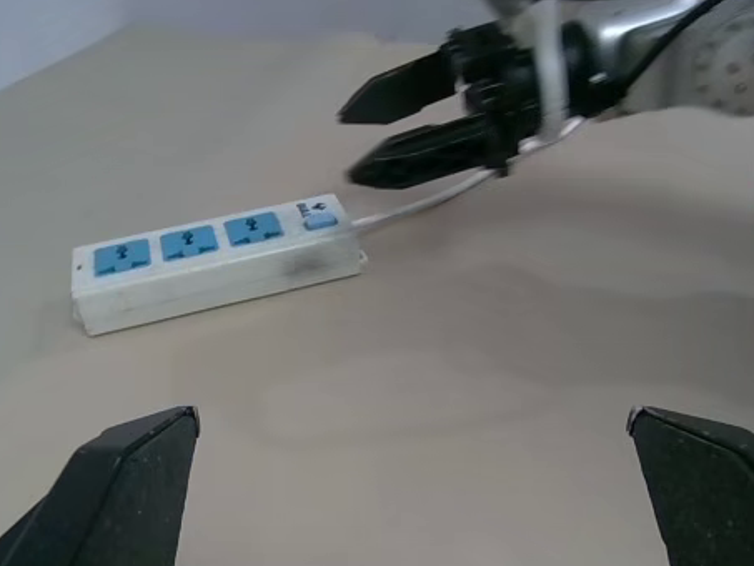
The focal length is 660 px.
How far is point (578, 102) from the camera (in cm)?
33.5
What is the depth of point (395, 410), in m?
0.329
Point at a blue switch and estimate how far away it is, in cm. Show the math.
Location: (253, 228)
Edges: (229, 234), (279, 223)
Size in the image = sqrt((279 - 229)^2 + (234 - 223)^2) = 51 px
Real size: about 3.1 cm
Distance from the camera = focal length * real size / size in the image = 660 * 3.1 / 51 = 40.1 cm
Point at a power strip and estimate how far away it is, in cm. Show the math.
Location: (202, 265)
Edges: (71, 294), (352, 232)
Size in the image = sqrt((352 - 71)^2 + (294 - 232)^2) = 288 px
Real size: about 16.7 cm
Distance from the camera = focal length * real size / size in the image = 660 * 16.7 / 288 = 38.3 cm
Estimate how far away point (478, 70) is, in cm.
33.5
